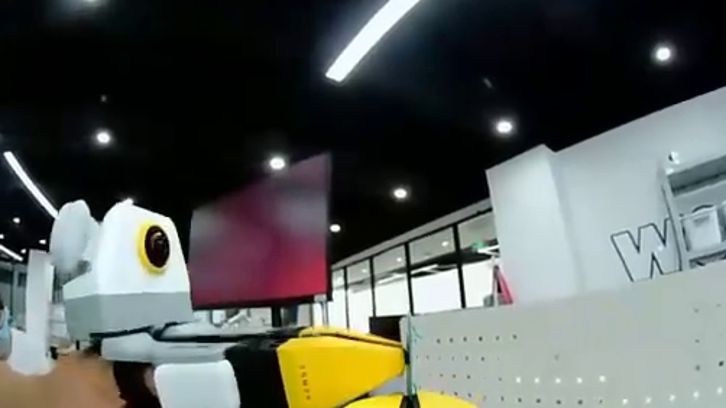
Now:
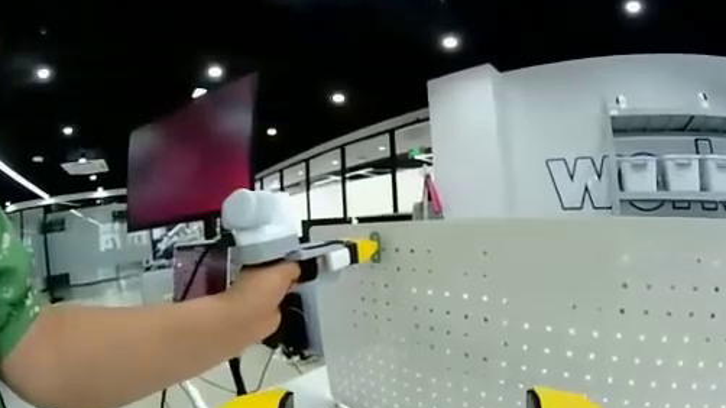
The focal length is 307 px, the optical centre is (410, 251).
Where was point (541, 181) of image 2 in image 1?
[608, 258]
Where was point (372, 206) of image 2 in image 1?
[439, 302]
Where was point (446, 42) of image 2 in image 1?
[500, 127]
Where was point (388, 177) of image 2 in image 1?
[454, 272]
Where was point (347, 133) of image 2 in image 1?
[411, 229]
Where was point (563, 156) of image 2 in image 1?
[626, 229]
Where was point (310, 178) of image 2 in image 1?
[374, 276]
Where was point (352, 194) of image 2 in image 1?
[418, 291]
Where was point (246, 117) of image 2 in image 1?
[320, 200]
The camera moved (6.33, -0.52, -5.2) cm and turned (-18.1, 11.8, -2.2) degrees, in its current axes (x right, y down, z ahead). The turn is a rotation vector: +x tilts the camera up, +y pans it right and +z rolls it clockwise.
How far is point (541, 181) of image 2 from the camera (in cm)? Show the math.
Same point in image 1: (608, 258)
Lens distortion: too large to triangulate
Estimated depth: about 248.9 cm
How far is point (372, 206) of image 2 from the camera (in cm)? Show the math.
Same point in image 1: (439, 302)
Lens distortion: small
Without the rotation = (439, 302) rotated by (18.1, -11.8, 2.2) degrees = (375, 204)
Shift in x = 375 - 372 = 3 px, too small to triangulate
Estimated depth: about 448.1 cm
